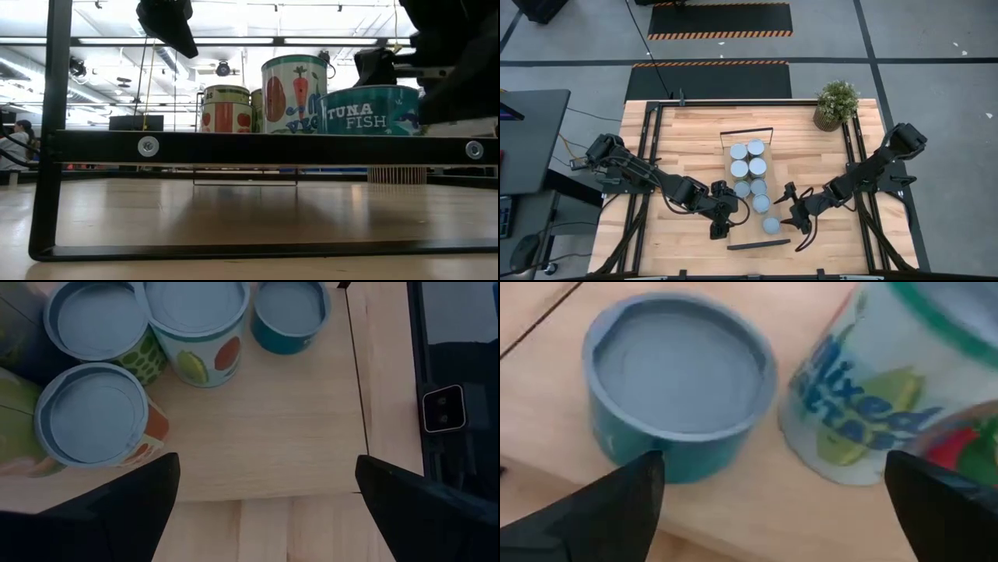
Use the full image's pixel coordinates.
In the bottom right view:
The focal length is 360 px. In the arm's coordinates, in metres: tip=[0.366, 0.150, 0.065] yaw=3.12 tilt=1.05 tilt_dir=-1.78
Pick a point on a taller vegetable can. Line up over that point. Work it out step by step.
Taller vegetable can: at (916, 367)
Spot straight below the gripper: (744, 505)
Error right in the picture ≈ 0.030 m
Error up in the picture ≈ 0.020 m
Picture right, in the arm's axes = (cos(yaw), sin(yaw)) = (cos(3.12), sin(3.12)) = (-1.000, 0.022)
Picture up, in the arm's axes = (-sin(yaw), cos(yaw)) = (-0.022, -1.000)
Move = error right × picture right + error up × picture up = 0.030 × (-1.000, 0.022) + 0.020 × (-0.022, -1.000) = (-0.030, -0.019) m
Target = tip + move = (0.366, 0.150) + (-0.030, -0.019) = (0.336, 0.131) m
Length of the move = √((-0.030)² + (-0.019)²) = 0.036 m
Already lined up (within 0.02 m)? 0.036 ≥ 0.02, so no
